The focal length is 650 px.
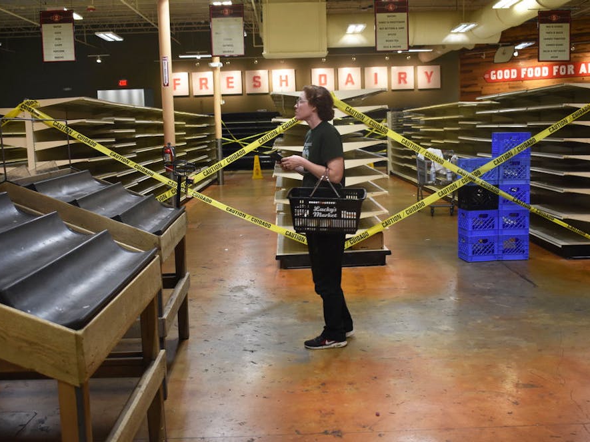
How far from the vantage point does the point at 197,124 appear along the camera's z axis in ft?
58.3

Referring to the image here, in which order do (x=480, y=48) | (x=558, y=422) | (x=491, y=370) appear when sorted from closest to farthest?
(x=558, y=422)
(x=491, y=370)
(x=480, y=48)

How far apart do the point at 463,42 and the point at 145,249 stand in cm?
1421

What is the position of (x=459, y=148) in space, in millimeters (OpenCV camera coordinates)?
(3094, -1365, 12136)

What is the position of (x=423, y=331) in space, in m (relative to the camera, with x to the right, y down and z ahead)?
(0.88, 0.75, 4.40)

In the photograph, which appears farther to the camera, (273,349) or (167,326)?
(273,349)

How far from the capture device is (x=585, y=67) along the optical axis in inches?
711

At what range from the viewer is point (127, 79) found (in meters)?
22.1

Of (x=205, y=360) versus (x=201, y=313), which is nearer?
(x=205, y=360)

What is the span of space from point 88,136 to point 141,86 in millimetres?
15139

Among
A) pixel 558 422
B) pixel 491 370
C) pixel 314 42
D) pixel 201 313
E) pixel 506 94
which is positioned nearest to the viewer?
pixel 558 422

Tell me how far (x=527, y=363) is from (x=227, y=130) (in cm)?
1800

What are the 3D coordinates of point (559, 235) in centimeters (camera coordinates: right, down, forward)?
(285, 16, 693)

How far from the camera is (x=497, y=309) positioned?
4853 mm

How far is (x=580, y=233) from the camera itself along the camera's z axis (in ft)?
21.3

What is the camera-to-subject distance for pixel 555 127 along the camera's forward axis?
6.32m

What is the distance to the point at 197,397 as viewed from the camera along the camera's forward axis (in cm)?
339

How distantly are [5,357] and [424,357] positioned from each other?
272 centimetres

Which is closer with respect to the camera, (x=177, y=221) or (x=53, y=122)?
(x=177, y=221)

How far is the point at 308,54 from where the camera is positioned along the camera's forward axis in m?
14.1

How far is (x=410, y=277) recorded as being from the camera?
5.95m

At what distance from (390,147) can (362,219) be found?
1124 cm

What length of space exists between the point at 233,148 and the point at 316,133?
1750cm
